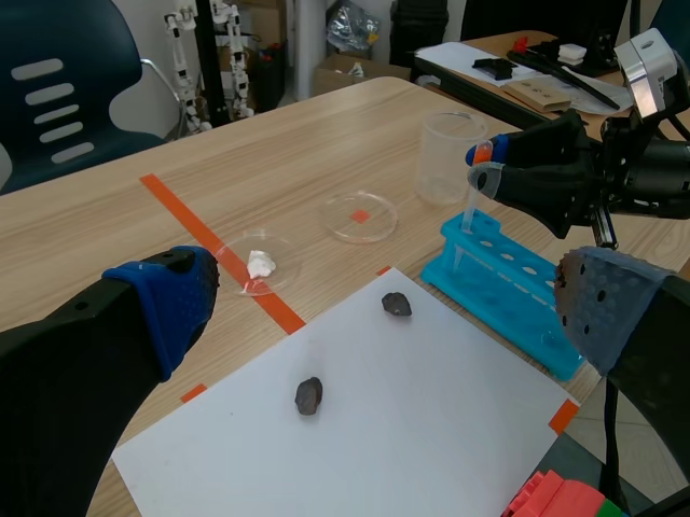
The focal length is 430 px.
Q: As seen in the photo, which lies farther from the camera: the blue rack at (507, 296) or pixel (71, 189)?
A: Pixel (71, 189).
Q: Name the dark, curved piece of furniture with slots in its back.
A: A chair
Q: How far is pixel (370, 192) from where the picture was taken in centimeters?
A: 54.7 cm.
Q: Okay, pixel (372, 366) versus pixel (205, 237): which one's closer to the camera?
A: Pixel (372, 366).
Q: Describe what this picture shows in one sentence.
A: Black robotic grippers with blue and grey fingertips reach over a wooden table holding a blue test tube rack, clear dishes, a plastic cup and a white sheet with two dark stones on it.
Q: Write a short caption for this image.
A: Robot arm handling a test tube
